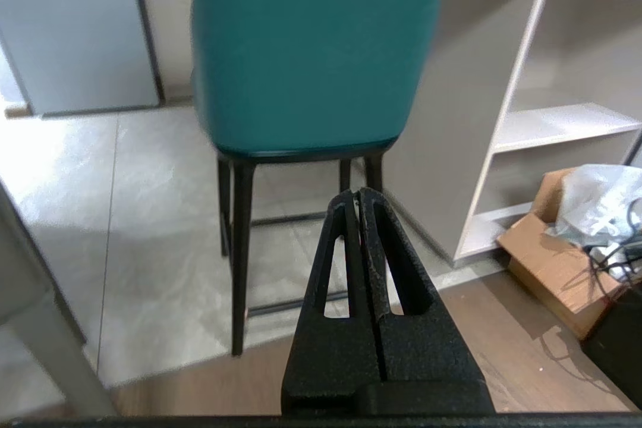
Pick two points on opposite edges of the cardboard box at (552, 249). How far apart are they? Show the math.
Physical size ≈ 37.6 cm
Edges: (533, 201), (587, 333)
Apparent size = √((587 − 533)² + (333 − 201)²) = 143 px
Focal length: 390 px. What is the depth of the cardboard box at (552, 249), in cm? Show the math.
Distance from the camera = focal length × physical size ÷ apparent size = 390 × 37.6 ÷ 143 = 102.5 cm
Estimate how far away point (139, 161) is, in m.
1.65
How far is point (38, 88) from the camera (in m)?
1.89
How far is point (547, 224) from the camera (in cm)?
106.8
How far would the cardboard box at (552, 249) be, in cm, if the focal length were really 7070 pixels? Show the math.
Distance from the camera = focal length × physical size ÷ apparent size = 7070 × 37.6 ÷ 143 = 1859.0 cm
